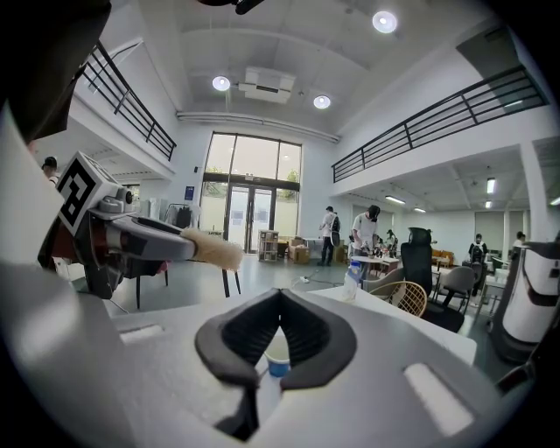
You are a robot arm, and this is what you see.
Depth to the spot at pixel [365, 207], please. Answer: Approximately 515.4 centimeters
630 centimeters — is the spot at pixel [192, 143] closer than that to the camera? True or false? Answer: True
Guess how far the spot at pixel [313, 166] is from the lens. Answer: Approximately 461.7 centimeters
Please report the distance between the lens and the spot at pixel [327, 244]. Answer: Approximately 386.7 centimeters
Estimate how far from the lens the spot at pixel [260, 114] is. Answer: Approximately 376.7 centimeters
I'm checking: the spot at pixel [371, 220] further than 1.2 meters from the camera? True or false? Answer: True
